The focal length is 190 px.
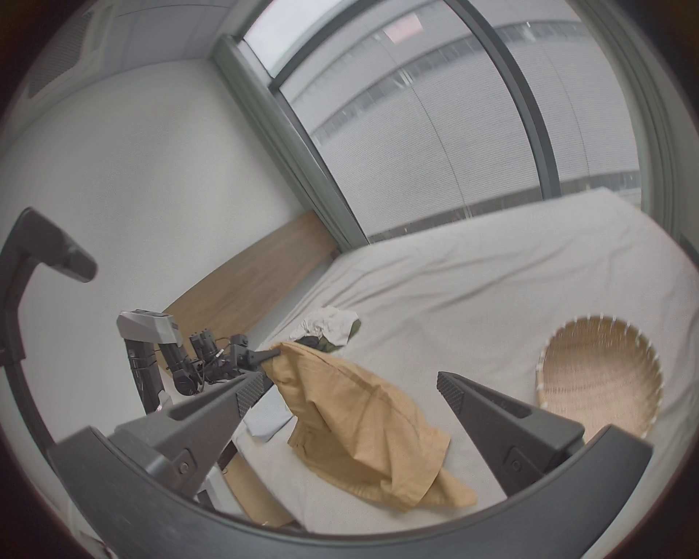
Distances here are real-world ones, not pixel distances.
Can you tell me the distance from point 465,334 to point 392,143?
1198mm

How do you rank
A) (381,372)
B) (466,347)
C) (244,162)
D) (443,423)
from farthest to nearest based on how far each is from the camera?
(244,162) > (381,372) > (466,347) > (443,423)

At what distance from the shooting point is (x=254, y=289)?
42.50 inches

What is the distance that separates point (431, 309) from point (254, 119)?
6.066ft

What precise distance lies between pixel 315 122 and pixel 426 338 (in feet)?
5.280

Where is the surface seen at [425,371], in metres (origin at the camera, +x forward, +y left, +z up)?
(0.424, -0.191, -0.225)

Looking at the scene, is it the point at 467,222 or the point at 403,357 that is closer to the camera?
the point at 403,357

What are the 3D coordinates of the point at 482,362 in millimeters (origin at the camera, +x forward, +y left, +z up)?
(354, -303, -186)

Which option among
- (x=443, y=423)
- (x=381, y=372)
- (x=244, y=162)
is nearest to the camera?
(x=443, y=423)

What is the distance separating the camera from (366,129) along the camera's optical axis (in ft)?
3.466

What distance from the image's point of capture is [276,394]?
22.36 inches

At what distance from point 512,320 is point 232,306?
1229mm

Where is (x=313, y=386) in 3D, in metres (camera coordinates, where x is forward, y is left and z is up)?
(0.312, 0.065, -0.191)

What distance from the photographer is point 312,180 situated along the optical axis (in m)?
1.318

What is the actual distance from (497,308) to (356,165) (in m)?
1.278

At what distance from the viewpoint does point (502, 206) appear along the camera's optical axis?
935 mm

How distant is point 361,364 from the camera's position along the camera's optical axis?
553 millimetres

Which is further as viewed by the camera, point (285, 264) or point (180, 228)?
point (285, 264)

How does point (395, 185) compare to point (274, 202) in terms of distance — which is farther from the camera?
point (274, 202)

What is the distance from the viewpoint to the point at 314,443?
0.377 metres

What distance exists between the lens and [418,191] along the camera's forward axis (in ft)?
3.800

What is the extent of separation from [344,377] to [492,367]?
32.4 cm

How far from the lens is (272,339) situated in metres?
0.975
